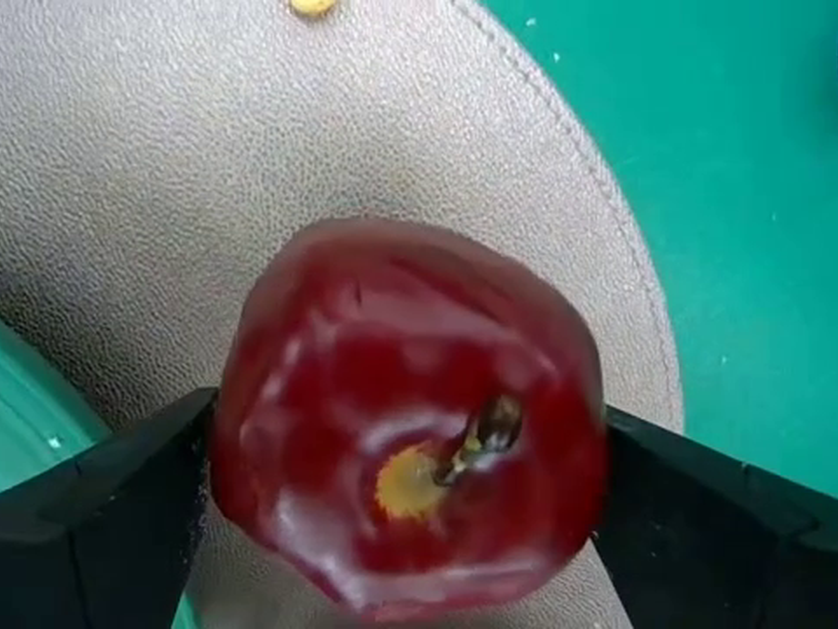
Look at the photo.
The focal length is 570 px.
How far is the red fruit at (409, 442) from the end effector fingertips (inches)?
Answer: 1.4
